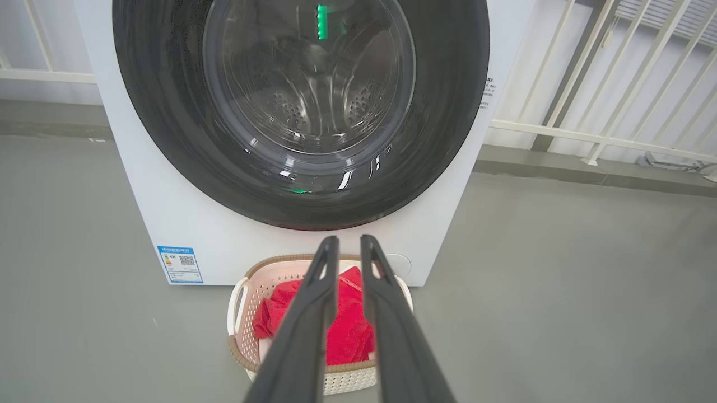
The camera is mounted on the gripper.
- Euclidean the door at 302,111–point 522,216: 914 mm.
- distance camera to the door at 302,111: 425 mm.
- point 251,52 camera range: 372 mm.
